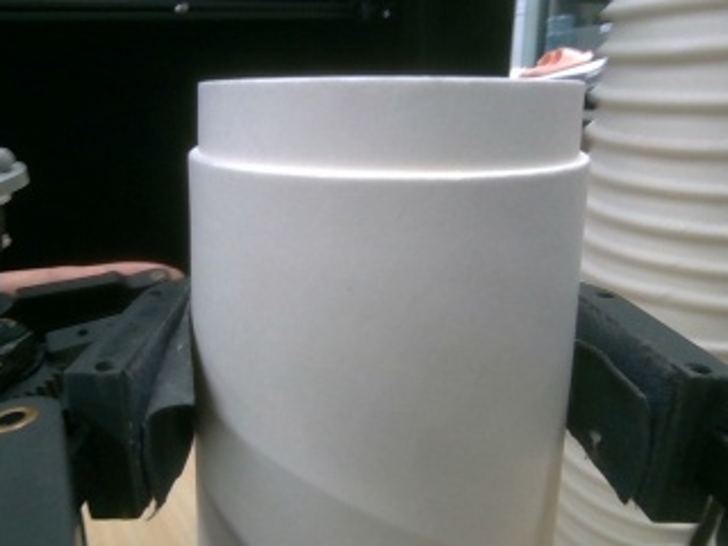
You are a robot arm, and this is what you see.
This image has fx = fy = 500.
Please compute the straight-line distance between the point at (30,149) and the point at (376,94).
[A] 1150 millimetres
[B] 2478 millimetres
[A]

Depth of the point at (387,387) from the viewer?
[A] 41 millimetres
[B] 62 millimetres
[B]

Let me know the depth of the point at (713,308).
[A] 181 millimetres
[B] 83 millimetres
[A]

how far the point at (713,308) from the point at (387,387)
[A] 97 millimetres
[B] 168 millimetres
[B]

Can you see whether the point at (583,317) or the point at (376,94) is farther from the camera?
[A] the point at (376,94)
[B] the point at (583,317)
[B]

